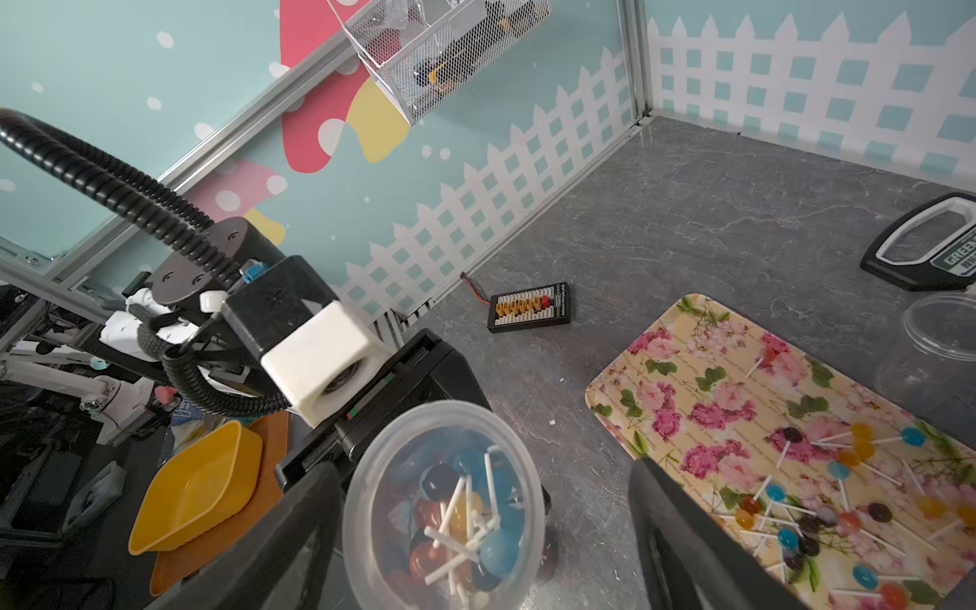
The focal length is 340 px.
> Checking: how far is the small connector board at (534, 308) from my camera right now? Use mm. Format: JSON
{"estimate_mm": 613}
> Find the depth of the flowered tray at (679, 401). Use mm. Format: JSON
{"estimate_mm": 420}
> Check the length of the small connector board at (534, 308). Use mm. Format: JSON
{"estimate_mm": 153}
